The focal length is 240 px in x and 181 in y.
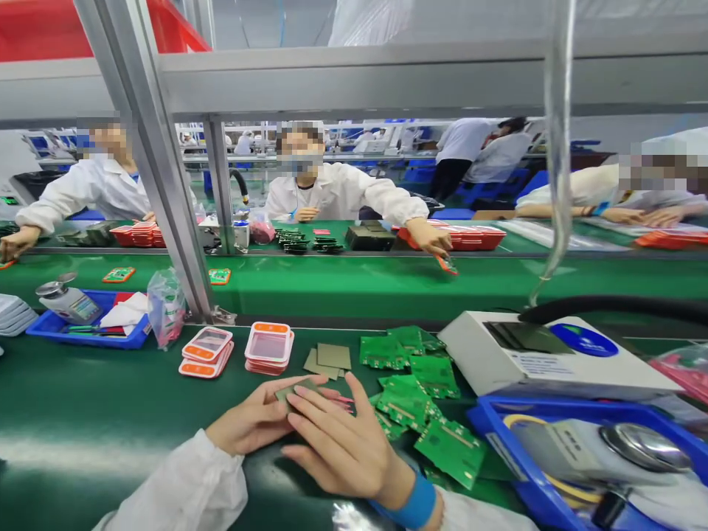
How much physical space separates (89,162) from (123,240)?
49.5 centimetres

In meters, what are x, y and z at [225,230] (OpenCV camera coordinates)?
(-0.354, -0.137, 0.604)

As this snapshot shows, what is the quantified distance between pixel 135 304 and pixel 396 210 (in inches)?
31.15

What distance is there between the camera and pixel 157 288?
10.66 inches

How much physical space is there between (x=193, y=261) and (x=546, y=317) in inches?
21.49

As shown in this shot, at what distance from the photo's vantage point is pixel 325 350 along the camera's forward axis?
43.2cm

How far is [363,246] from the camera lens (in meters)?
0.858

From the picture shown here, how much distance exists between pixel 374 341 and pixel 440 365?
0.099 m

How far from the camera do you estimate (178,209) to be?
0.232m

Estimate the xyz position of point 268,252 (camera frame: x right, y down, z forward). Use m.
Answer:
(-0.270, -0.059, 0.740)

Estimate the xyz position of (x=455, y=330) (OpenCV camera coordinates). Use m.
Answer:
(0.154, 0.145, 0.499)

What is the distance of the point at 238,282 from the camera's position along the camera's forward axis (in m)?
0.844

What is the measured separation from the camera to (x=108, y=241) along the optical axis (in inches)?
23.36

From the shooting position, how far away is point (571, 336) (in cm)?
48.2

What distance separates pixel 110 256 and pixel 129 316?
579 millimetres

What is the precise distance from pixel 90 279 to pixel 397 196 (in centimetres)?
123.2

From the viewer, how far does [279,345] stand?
34.0 cm

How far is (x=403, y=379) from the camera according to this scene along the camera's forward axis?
0.426 meters
